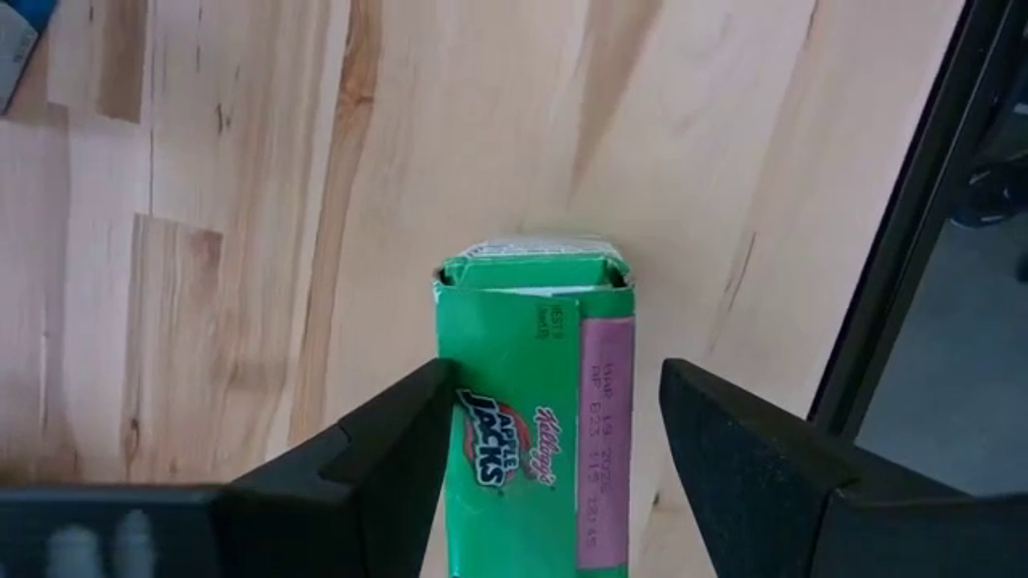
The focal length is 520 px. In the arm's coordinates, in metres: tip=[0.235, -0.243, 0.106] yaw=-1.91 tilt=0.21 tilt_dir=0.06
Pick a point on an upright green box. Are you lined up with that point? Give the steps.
Upright green box: at (530, 354)
Going straight down, the gripper lands at: (565, 384)
Offset right in the picture ≈ -0.006 m
Offset up in the picture ≈ 0.008 m
Picture right, in the arm's axes = (cos(yaw), sin(yaw)) = (cos(-1.91), sin(-1.91)) = (-0.333, -0.943)
Picture up, in the arm's axes = (-sin(yaw), cos(yaw)) = (0.943, -0.333)
Move = offset right × picture right + offset up × picture up = -0.006 × (-0.333, -0.943) + 0.008 × (0.943, -0.333) = (0.010, 0.003) m
New position = tip + move = (0.235, -0.243) + (0.010, 0.003) = (0.245, -0.240) m
Length of the move = √(0.010² + 0.003²) = 0.010 m
Lined up (within 0.02 m)? 0.010 < 0.02, so yes
